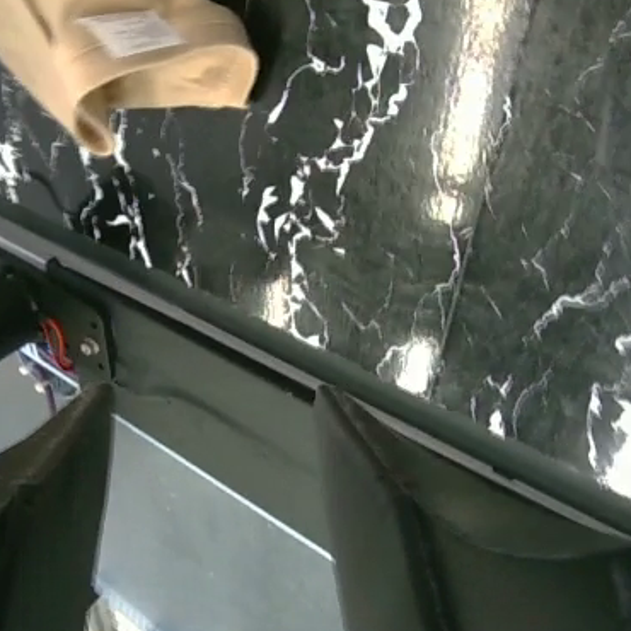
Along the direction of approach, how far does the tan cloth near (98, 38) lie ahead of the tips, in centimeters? 16.6 cm forward.
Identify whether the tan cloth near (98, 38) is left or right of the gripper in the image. Hmm, left.
